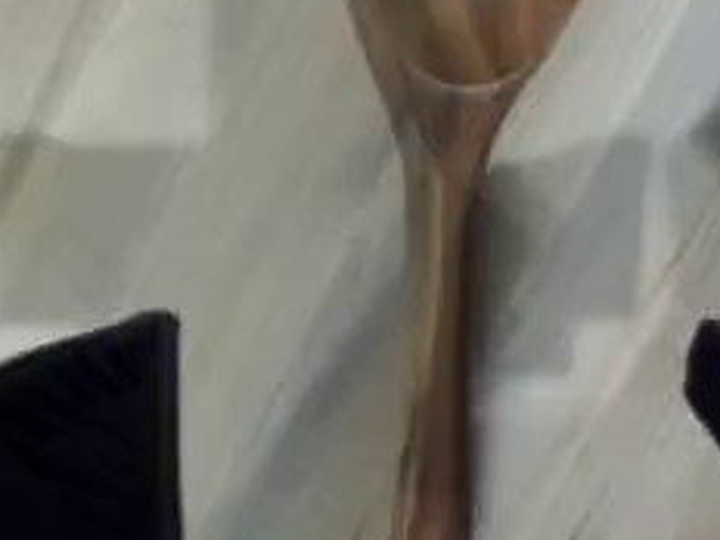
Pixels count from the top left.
Judging by eye, the spot at pixel 665,259 is 35.1 cm from the camera.
The range from the camera to the spot at pixel 54,206 is 30.7 cm.
The distance between the camera and the spot at pixel 581,76 comes out to 33.7 cm.
Judging by eye, the spot at pixel 364,408 is 33.7 cm from the camera.
The spot at pixel 678,290 lies at roughly 35.4 cm from the camera.
As the crow flies, the spot at pixel 566,324 to the spot at pixel 665,386 is 3.7 cm.
